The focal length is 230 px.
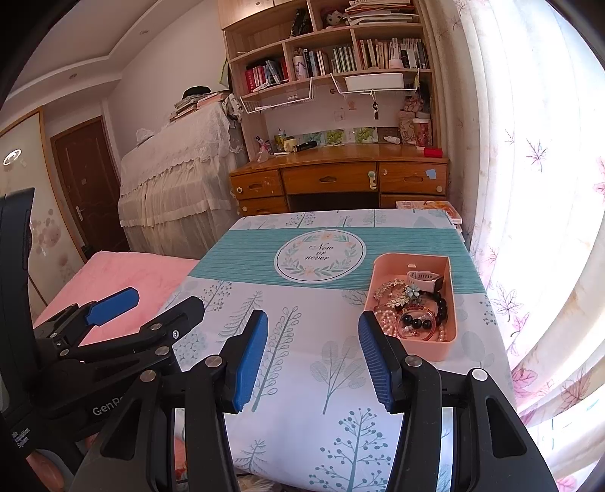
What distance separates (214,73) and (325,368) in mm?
1900

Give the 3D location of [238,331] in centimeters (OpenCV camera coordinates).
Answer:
(-12.2, 11.7, 35.8)

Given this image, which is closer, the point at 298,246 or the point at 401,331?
the point at 401,331

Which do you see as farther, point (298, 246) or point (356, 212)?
point (356, 212)

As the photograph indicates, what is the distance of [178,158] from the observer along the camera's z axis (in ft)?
4.190

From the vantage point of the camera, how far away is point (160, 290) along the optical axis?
0.711 metres

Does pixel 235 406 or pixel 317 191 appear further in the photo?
pixel 317 191

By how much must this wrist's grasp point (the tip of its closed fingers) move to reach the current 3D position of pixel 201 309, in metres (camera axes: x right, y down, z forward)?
(-0.076, -0.004, 0.011)

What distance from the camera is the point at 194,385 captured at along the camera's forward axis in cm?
6.3

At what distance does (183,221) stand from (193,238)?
137 millimetres

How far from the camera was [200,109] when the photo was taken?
1.161m

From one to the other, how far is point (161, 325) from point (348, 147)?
4.503ft

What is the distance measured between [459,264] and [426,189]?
0.682 m

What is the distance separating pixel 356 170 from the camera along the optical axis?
3.284 feet

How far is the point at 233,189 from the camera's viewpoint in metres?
1.254

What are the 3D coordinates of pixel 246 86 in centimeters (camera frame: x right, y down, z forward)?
(-43.9, -116.0, 117.5)

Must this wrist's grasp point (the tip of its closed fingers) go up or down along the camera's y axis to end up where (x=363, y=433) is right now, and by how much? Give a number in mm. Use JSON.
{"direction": "down", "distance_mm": 155}

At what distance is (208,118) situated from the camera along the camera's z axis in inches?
45.24

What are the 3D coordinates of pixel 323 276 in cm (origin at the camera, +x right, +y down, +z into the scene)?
(2.1, 2.9, 43.9)

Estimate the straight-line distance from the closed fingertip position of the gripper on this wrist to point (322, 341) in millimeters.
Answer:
206

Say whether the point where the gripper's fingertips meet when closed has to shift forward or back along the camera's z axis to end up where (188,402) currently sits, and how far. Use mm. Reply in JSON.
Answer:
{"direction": "back", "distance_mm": 74}

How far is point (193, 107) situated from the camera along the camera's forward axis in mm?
1189

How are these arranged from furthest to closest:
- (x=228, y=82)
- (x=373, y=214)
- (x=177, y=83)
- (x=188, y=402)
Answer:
(x=177, y=83), (x=228, y=82), (x=373, y=214), (x=188, y=402)

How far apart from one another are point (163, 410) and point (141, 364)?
26mm

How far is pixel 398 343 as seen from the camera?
0.302 feet

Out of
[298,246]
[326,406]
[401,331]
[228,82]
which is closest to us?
[326,406]

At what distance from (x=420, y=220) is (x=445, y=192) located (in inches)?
21.08
